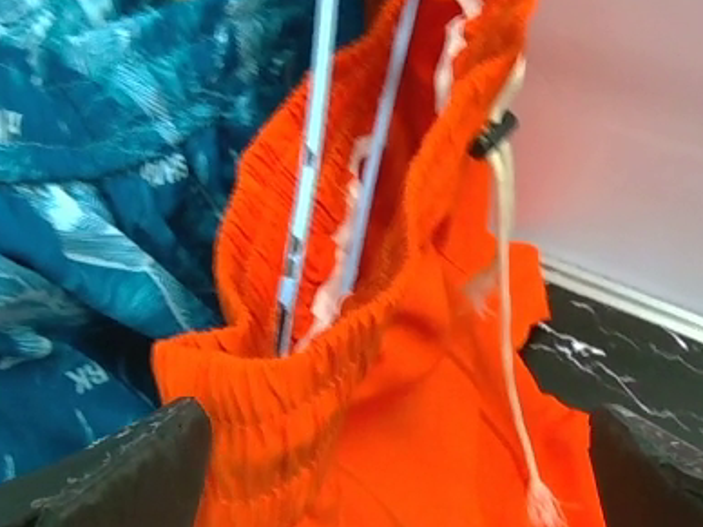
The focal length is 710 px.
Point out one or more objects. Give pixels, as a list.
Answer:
- orange shorts (408,489)

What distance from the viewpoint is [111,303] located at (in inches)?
7.82

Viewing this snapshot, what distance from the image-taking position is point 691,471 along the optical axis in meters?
0.096

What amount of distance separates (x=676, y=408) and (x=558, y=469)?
0.112 m

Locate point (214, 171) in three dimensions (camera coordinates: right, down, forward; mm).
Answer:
(-50, -34, 272)

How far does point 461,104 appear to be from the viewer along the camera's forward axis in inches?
9.01

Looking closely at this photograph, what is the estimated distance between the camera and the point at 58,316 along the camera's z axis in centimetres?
19.4

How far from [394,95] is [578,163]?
331 mm

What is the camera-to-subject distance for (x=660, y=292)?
1.962 ft

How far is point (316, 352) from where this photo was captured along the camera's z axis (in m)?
0.161

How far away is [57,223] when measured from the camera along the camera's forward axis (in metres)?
0.187

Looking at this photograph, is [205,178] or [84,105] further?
[205,178]

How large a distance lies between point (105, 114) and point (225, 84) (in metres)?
0.052

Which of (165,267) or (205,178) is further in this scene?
(205,178)

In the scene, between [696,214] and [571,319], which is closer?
[696,214]

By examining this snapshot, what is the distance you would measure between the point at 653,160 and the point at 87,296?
1.526 feet

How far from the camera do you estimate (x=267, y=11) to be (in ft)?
0.870

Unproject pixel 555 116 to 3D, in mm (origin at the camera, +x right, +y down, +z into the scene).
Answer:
(161, -115, 556)
